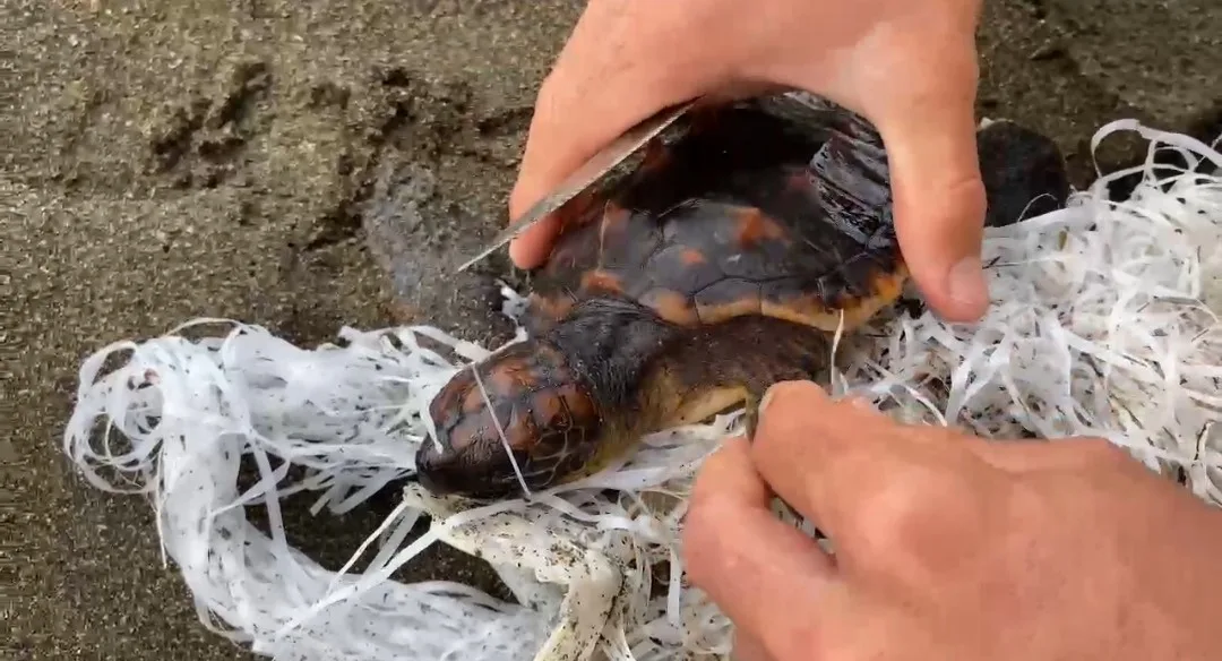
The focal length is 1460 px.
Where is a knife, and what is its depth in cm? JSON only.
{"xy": [585, 174], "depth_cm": 37.9}
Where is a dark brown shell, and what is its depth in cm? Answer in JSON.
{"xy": [739, 226], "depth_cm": 40.2}
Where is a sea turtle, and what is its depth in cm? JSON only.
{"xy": [700, 291], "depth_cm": 39.9}
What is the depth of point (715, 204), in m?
0.41
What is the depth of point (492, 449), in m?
0.37
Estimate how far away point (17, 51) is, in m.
0.44
